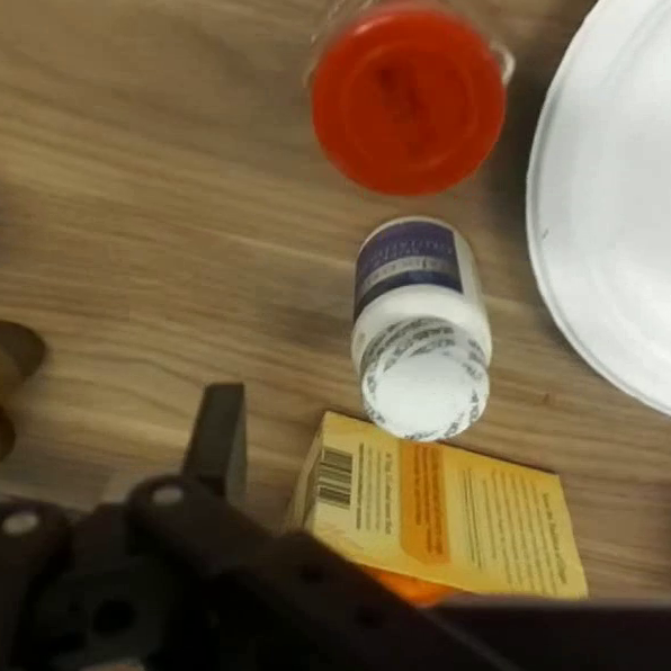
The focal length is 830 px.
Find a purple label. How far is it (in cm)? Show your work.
Location: (408, 258)
Edges: (356, 276), (455, 251)
Apparent size = √((455 − 356)² + (276 − 251)²) = 102 px
Actual size ≈ 3.6 cm
Distance from the camera = focal length × actual size / apparent size = 830 × 3.6 / 102 = 29.3 cm
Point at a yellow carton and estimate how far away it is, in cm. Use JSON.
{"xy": [438, 503], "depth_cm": 33.5}
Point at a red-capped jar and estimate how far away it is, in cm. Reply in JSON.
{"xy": [408, 88], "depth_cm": 18.2}
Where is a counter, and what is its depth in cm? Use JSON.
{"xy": [130, 195], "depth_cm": 32.2}
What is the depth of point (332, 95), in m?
0.184
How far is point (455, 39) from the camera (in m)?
0.176
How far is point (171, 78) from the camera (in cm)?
29.7
